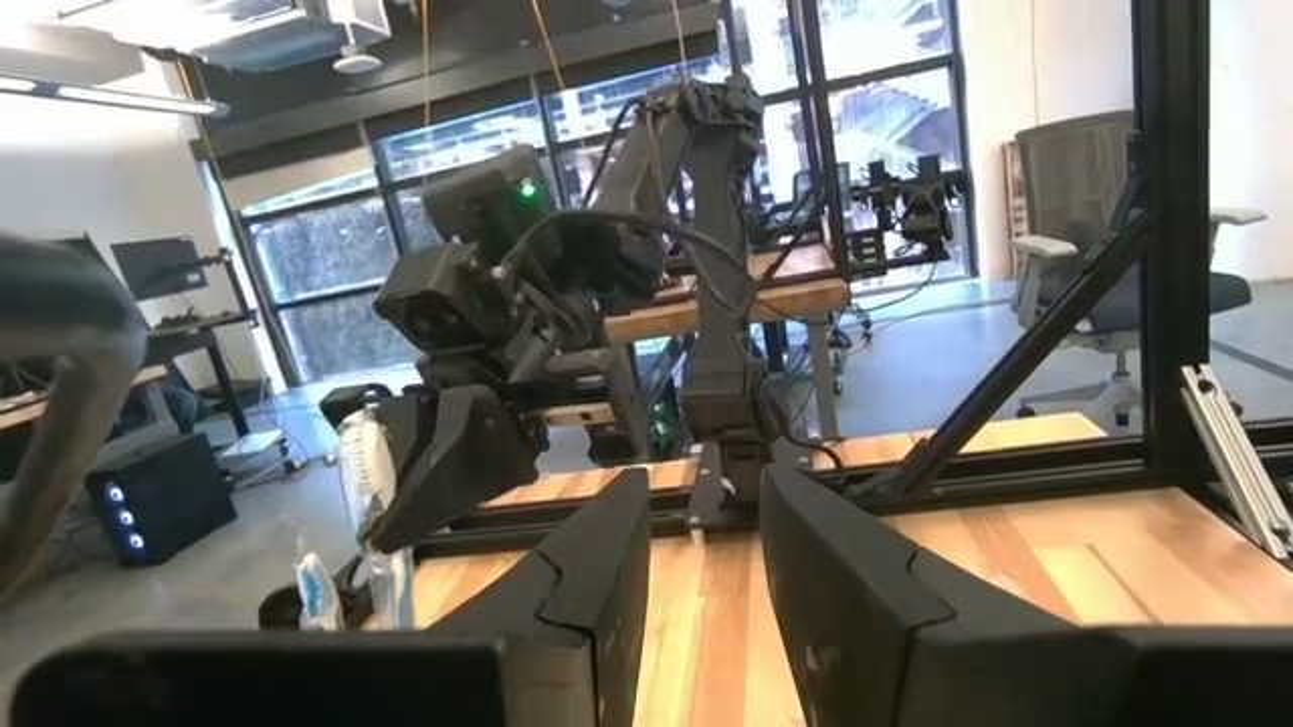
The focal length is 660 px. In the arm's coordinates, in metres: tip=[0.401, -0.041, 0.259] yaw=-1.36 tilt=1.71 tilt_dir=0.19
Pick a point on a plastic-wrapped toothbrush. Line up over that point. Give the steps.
Plastic-wrapped toothbrush: pixel (366, 451)
Going straight down, the gripper lands: below the picture
Error right in the picture ~ -0.138 m
Error up in the picture ~ 0.159 m
Picture right, in the arm's axes = (cos(yaw), sin(yaw)) = (cos(-1.36), sin(-1.36)) = (0.209, -0.978)
Picture up, in the arm's axes = (-sin(yaw), cos(yaw)) = (0.978, 0.209)
Move = error right * picture right + error up * picture up = -0.138 * (0.209, -0.978) + 0.159 * (0.978, 0.209) = (0.127, 0.168) m
Goal = tip + move = (0.401, -0.041) + (0.127, 0.168) = (0.528, 0.127) m
Length of the move = sqrt(0.127**2 + 0.168**2) = 0.211 m
Lined up already (within 0.02 m)? 0.211 >= 0.02, so no
